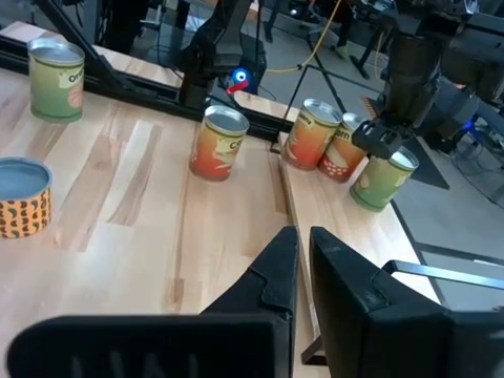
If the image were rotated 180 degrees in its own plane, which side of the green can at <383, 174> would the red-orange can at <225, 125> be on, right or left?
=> right
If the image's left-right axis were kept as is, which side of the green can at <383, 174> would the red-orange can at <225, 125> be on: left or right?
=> left
